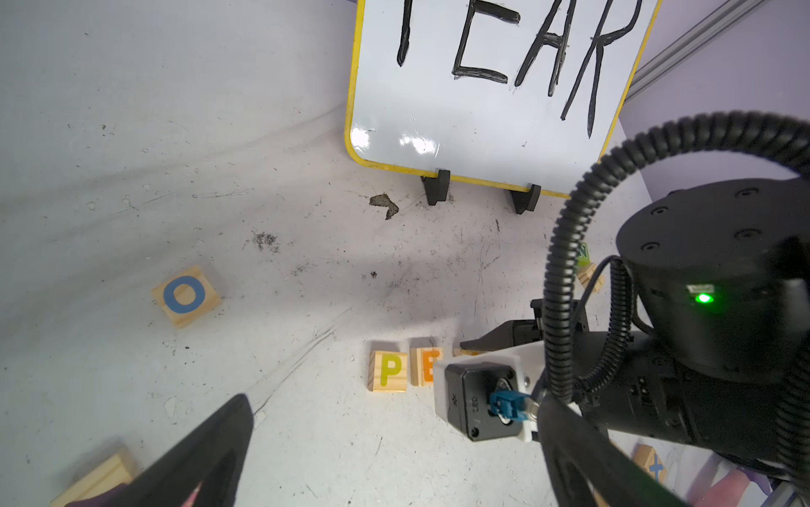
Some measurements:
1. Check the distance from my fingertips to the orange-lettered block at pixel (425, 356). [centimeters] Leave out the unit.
16.6
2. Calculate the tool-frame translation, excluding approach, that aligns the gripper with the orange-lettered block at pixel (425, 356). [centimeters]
right 2.5, down 10.6
